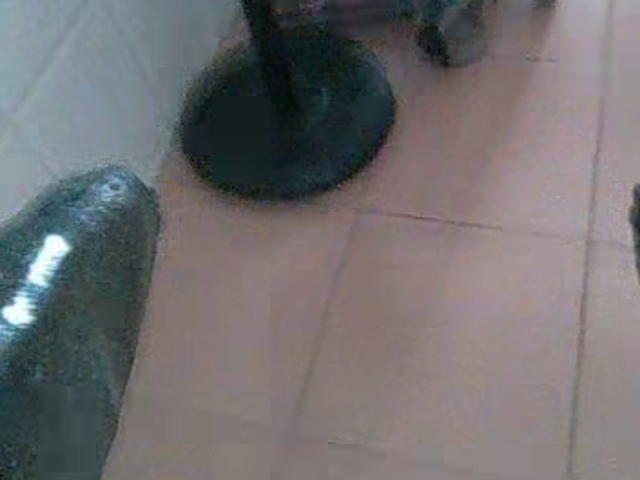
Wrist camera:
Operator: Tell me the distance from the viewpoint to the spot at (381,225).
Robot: The depth is 87.5 cm.
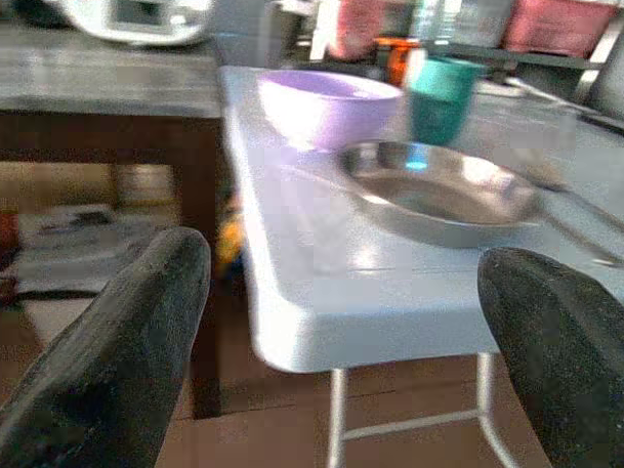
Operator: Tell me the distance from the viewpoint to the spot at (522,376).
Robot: The depth is 8.1 cm.
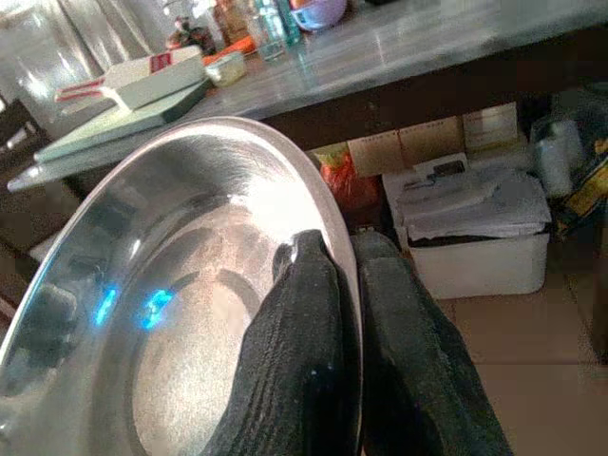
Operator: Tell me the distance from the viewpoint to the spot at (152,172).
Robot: The depth is 17.1 cm.
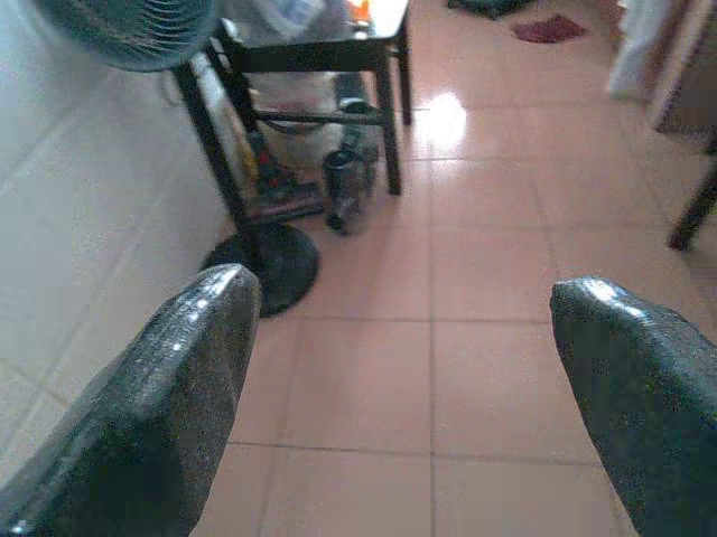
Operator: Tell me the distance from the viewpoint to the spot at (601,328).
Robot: The depth is 8.1 cm.
